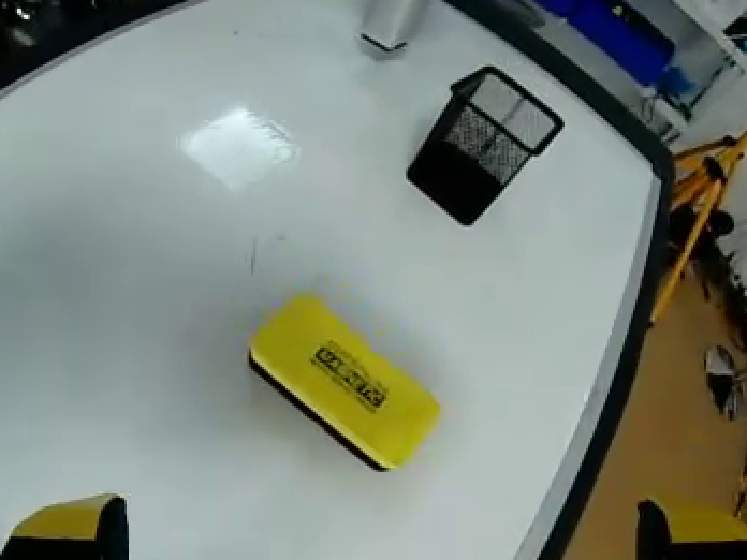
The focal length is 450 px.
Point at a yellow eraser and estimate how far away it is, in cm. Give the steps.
Pixel: (378, 413)
Edges: (268, 319), (418, 445)
Apparent span = √((418 − 268)² + (445 − 319)²) = 196 px
Physical span ≈ 10.8 cm
Distance from the camera = focal length × physical span / apparent span = 450 × 10.8 / 196 = 24.8 cm
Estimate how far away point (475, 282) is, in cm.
34.3
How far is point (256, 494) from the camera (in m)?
0.227
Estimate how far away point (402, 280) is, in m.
0.321
